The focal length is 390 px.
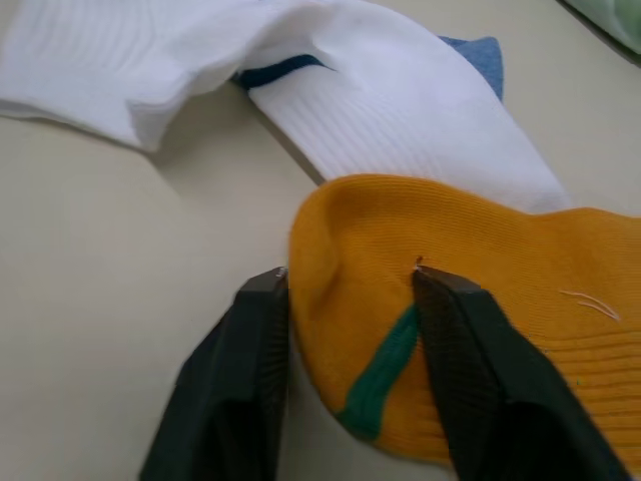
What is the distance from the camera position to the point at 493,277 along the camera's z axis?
11.3 centimetres

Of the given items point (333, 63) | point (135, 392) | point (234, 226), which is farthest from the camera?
point (333, 63)

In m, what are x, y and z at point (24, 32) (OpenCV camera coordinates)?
(-0.085, -0.060, 0.111)

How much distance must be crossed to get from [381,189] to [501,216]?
42 mm

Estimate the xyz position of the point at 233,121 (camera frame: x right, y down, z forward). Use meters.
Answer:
(-0.027, -0.038, 0.125)

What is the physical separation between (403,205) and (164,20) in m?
0.096

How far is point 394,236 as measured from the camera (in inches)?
4.31

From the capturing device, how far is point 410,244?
4.38 inches

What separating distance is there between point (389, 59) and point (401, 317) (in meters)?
0.094

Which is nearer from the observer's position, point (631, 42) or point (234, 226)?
point (234, 226)

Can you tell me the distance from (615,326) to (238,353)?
4.15 inches

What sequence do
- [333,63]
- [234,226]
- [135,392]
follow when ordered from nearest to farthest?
[135,392], [234,226], [333,63]

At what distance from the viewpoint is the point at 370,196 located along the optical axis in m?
0.106

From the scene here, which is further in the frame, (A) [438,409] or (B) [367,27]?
(B) [367,27]

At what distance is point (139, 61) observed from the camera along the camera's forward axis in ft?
0.372

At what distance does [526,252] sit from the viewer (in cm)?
12.0

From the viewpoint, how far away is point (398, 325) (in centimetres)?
9.3

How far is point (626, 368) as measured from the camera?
101 millimetres

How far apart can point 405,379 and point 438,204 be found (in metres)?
0.052

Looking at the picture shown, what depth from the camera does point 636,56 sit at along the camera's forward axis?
263 millimetres

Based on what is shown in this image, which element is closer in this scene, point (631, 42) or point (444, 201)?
point (444, 201)

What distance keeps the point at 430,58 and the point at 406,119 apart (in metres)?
0.031

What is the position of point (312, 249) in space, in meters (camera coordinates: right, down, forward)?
(-0.001, 0.002, 0.088)
